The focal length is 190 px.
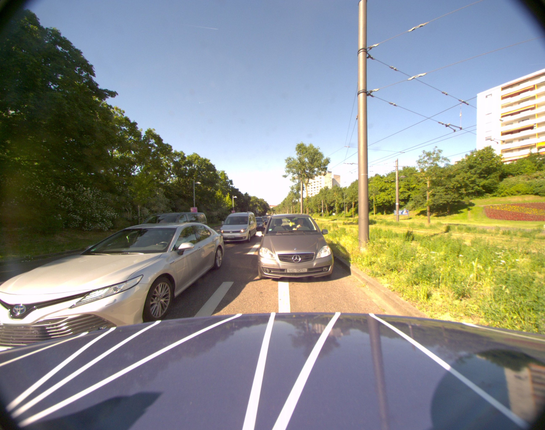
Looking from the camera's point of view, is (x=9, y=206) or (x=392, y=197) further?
(x=392, y=197)

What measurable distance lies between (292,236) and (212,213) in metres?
39.3

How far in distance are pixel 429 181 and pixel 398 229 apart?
648 cm

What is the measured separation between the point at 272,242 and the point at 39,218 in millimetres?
16168

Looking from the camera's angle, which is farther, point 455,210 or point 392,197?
point 392,197

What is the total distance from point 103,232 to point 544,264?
2304cm

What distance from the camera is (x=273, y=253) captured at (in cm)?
433

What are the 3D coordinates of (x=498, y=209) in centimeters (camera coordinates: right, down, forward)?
(3626, -129, 3087)

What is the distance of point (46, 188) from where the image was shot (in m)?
13.4

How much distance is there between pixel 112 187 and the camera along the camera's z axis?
18103 millimetres

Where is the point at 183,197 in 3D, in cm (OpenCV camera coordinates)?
(-1473, -320, 3118)

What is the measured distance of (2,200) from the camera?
10.8 m

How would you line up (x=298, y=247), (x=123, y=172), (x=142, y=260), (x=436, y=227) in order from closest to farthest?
(x=142, y=260) < (x=298, y=247) < (x=436, y=227) < (x=123, y=172)

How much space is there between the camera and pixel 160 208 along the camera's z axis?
23288 mm

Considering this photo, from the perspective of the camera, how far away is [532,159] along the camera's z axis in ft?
120

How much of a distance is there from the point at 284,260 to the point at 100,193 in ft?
70.6

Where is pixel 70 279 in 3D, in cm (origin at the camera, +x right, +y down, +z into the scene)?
(-275, 85, 259)

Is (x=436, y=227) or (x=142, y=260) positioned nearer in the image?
(x=142, y=260)

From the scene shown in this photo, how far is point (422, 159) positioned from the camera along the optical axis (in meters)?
19.2

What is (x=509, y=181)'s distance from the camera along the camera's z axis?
34.5 m

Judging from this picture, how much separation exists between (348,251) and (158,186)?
82.8 ft

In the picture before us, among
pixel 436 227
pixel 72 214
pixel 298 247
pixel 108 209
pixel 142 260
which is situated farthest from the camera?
pixel 108 209

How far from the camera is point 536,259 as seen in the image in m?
5.91
